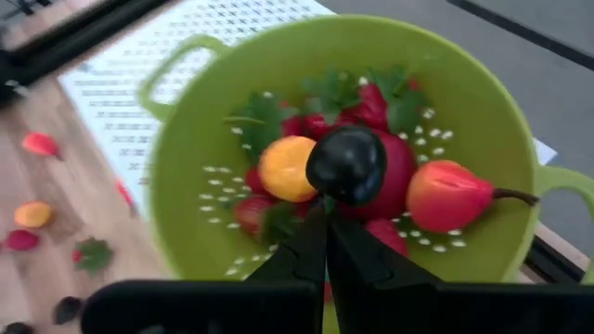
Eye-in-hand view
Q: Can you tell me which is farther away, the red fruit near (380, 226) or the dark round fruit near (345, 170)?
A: The red fruit.
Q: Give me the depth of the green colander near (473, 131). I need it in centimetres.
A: 12.9 centimetres.
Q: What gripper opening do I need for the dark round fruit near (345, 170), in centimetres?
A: 2.6 centimetres.
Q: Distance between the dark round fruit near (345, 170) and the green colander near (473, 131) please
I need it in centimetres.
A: 6.9 centimetres.
